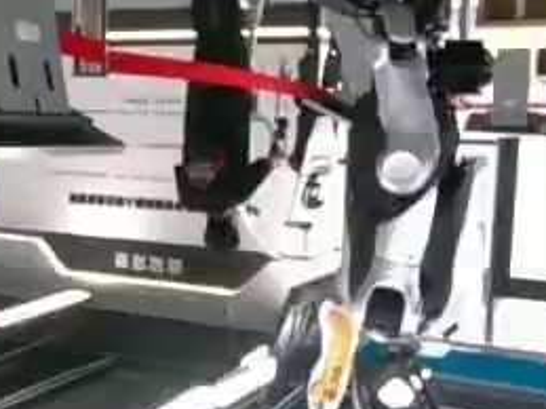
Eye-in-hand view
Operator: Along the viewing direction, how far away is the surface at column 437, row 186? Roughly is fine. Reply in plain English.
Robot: Seen from the camera, the surface at column 437, row 186 lies at a depth of 1.9 metres.
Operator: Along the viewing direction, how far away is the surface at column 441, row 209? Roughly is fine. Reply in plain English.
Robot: Seen from the camera, the surface at column 441, row 209 lies at a depth of 2.0 metres.
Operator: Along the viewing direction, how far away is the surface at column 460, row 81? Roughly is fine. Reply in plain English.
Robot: Seen from the camera, the surface at column 460, row 81 lies at a depth of 2.0 metres.
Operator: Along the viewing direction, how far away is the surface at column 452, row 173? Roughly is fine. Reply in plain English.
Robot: Seen from the camera, the surface at column 452, row 173 lies at a depth of 2.0 metres.
